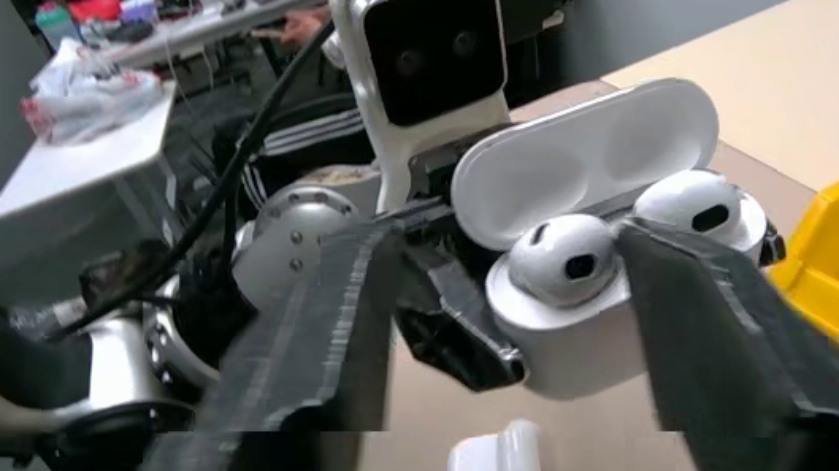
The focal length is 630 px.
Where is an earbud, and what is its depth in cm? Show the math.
Location: (562, 264)
Edges: (563, 216), (563, 306)
Apparent size = 306 - 216 = 90 px
True size ~ 1.8 cm
Distance from the camera = focal length * true size / apparent size = 630 * 1.8 / 90 = 12.6 cm
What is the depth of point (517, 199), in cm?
14.6
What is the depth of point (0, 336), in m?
0.258
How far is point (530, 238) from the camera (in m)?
0.127
